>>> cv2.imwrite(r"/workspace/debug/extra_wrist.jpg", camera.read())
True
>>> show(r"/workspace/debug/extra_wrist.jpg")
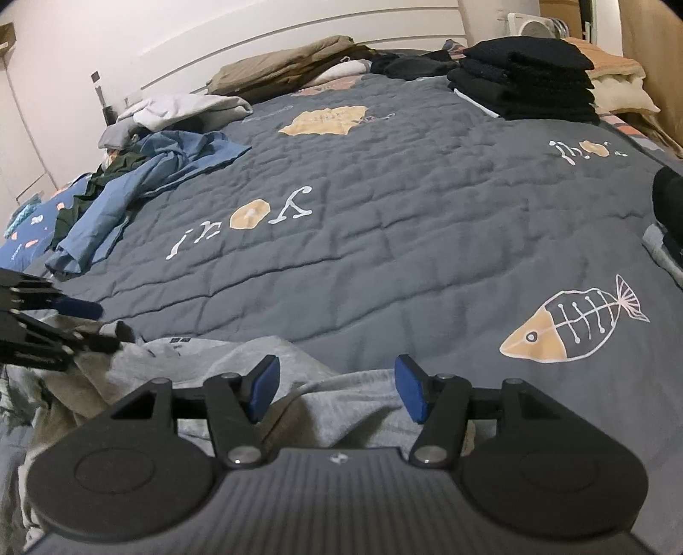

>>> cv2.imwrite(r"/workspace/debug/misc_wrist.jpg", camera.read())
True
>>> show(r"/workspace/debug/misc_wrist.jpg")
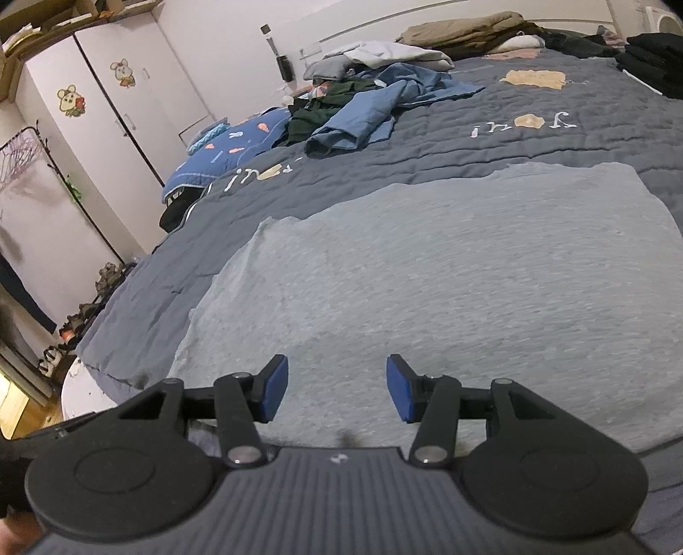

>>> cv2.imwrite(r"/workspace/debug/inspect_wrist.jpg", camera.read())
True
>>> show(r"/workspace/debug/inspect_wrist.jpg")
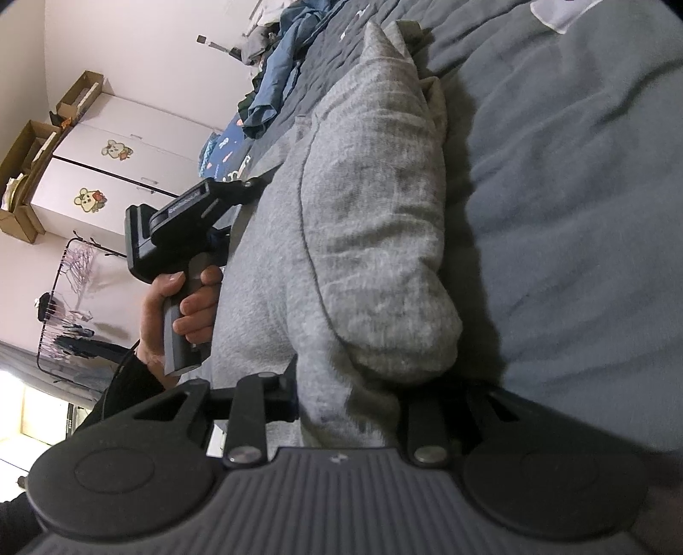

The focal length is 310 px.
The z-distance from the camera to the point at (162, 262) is 27.5 cm.
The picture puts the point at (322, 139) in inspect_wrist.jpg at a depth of 12.6 cm.
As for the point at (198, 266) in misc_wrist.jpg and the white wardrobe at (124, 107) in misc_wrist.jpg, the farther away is the white wardrobe at (124, 107) in misc_wrist.jpg.
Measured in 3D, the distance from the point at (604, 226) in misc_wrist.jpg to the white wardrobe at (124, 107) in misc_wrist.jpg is 238.9 cm.
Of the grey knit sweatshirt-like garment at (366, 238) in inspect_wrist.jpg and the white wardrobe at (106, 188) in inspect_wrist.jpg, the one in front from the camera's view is the grey knit sweatshirt-like garment.
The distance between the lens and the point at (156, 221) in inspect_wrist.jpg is 24.9 cm.
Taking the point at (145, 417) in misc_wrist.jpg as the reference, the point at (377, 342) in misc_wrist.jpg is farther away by 14.8 cm.
